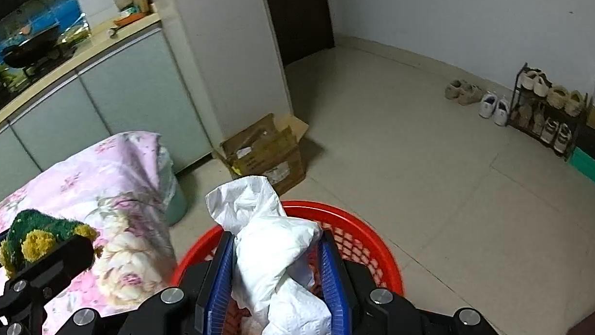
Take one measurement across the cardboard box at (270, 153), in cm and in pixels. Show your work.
True size ≈ 29.8 cm
Opposite edges: (252, 124), (292, 187)
Apparent size = √((292 - 252)² + (187 - 124)²) = 75 px
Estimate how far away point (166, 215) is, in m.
1.147
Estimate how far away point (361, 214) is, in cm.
106.1
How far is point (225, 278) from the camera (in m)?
0.094
